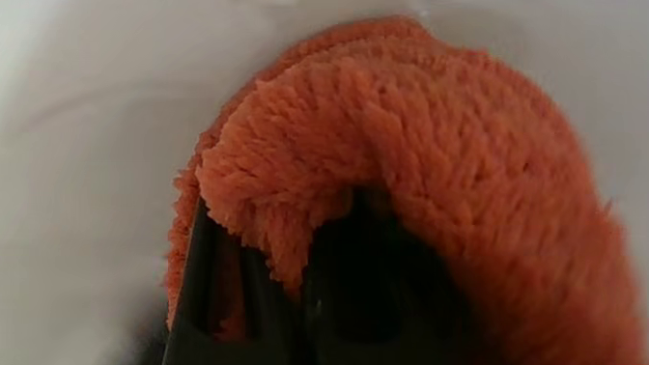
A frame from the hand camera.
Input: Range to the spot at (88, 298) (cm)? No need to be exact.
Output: Approximately 13 cm
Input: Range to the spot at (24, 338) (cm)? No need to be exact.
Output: Approximately 13 cm
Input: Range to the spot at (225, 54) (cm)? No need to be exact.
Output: Approximately 12 cm
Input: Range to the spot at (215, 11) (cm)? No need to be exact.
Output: Approximately 12 cm
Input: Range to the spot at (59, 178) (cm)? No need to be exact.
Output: Approximately 12 cm
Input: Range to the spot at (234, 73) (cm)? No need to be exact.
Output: Approximately 12 cm
